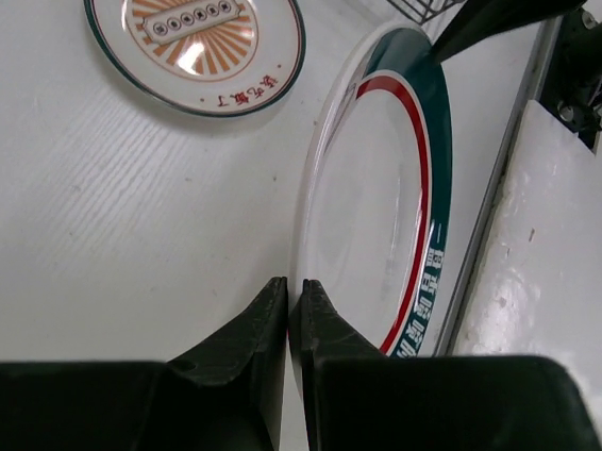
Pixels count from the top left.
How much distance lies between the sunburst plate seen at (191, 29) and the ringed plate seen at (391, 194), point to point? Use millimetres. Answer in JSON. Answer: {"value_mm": 235}
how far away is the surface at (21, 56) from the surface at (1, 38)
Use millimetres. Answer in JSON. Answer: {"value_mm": 16}
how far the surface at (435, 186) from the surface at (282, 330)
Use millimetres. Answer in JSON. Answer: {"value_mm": 179}
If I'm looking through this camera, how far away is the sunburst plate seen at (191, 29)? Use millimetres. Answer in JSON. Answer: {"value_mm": 355}
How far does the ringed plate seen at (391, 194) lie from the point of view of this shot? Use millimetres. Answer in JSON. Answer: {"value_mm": 241}
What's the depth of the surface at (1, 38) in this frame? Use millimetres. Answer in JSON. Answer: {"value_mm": 302}
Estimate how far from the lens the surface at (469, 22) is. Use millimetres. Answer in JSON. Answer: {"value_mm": 178}
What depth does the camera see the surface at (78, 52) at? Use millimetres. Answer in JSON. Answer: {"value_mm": 321}
